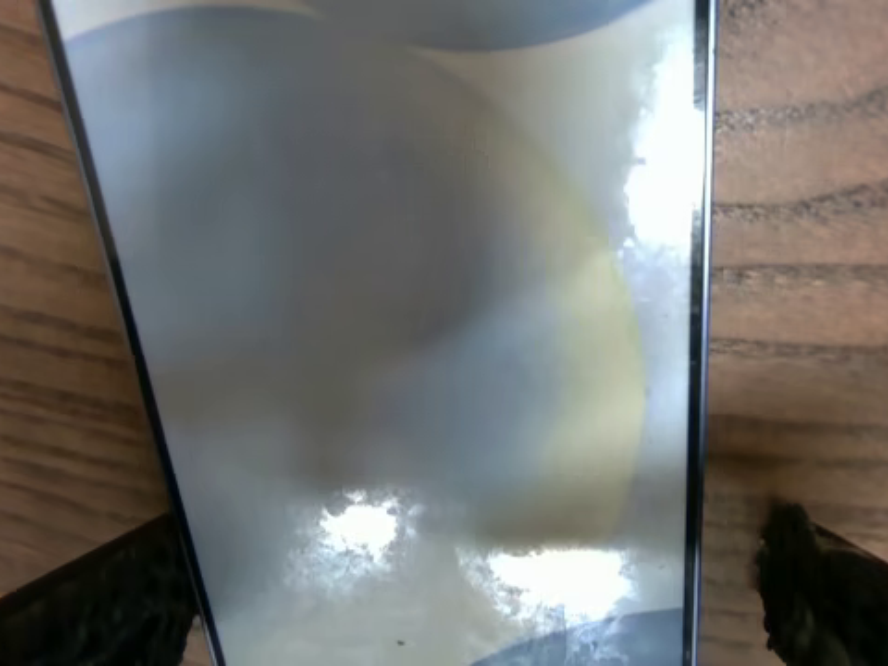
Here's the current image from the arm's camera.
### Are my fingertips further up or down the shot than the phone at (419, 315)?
Down

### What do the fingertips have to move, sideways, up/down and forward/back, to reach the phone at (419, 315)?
Left: 0.9 cm, then up: 3.8 cm, then forward: 0.4 cm

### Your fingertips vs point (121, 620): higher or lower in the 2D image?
Higher

